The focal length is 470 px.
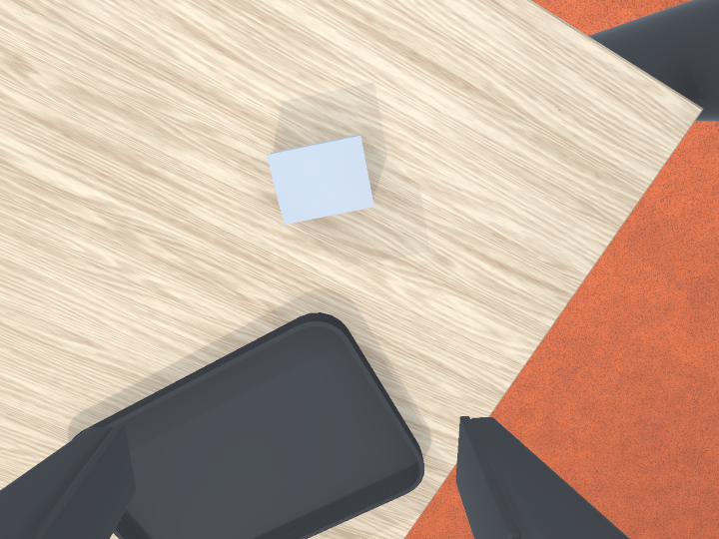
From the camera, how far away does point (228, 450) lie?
1.270 ft

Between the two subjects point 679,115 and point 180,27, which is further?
point 679,115

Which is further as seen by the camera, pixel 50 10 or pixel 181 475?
pixel 181 475

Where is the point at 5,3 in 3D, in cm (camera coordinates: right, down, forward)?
(-21.6, -16.2, 28.8)

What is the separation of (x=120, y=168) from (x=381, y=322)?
213 millimetres

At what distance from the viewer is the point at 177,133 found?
31.3 cm

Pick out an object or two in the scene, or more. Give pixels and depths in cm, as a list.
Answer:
- block (321, 179): 30.1 cm
- tray (268, 441): 38.5 cm

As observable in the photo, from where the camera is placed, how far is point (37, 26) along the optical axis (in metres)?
0.292

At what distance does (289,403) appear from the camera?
1.229ft

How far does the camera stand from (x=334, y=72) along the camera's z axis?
30.4 centimetres

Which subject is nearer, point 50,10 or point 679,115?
point 50,10

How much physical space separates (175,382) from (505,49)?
33.6cm

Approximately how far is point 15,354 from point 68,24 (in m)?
0.242

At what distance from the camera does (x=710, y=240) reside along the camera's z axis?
3.942ft

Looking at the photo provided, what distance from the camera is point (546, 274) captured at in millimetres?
349

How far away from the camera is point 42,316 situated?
1.152 ft

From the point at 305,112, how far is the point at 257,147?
40 mm

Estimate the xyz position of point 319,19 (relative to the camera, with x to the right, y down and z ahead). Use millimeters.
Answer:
(-25, -156, 294)
